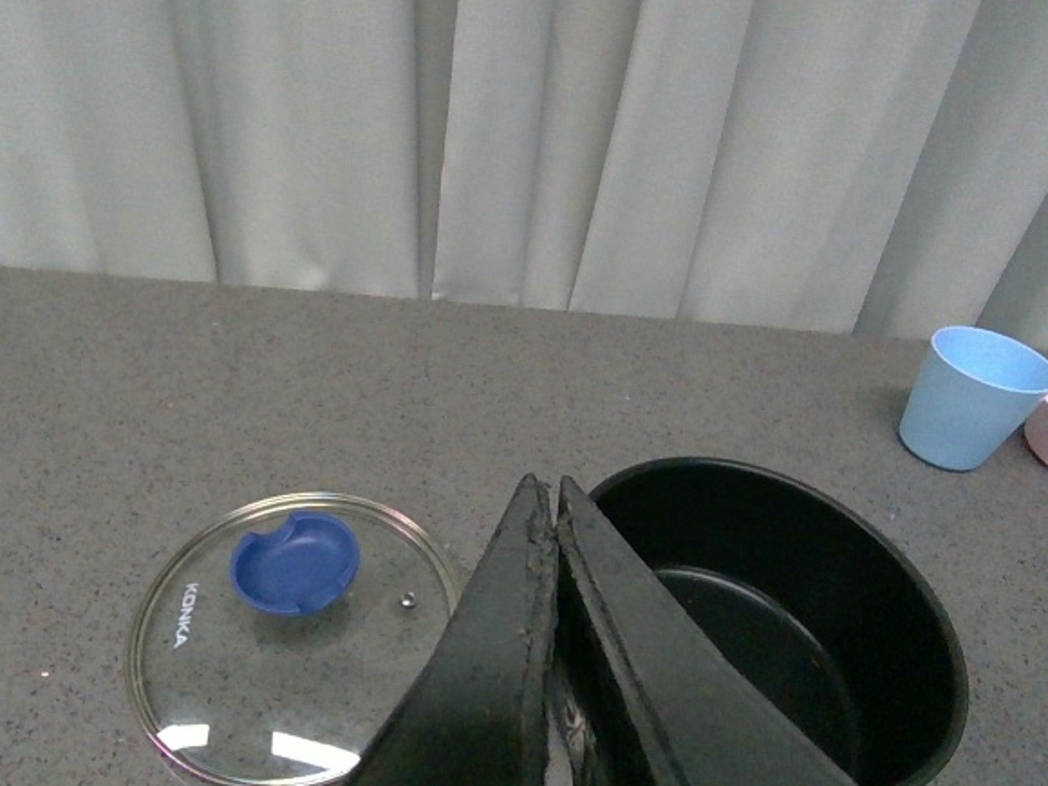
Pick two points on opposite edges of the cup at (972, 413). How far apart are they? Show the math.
Physical span ≈ 10.4 cm
Edges: (952, 468), (1001, 334)
Apparent span = √((1001 - 952)² + (468 - 334)²) = 143 px
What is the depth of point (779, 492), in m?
0.370
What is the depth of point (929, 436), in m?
0.518
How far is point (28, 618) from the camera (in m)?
0.370
